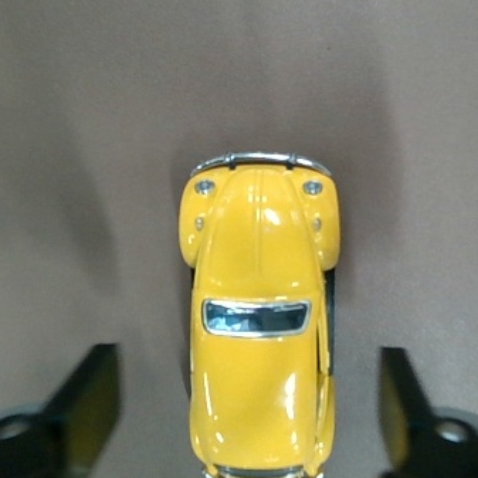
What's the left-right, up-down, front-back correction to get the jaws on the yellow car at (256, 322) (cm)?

Right: 0.2cm, up: 2.1cm, back: 1.6cm

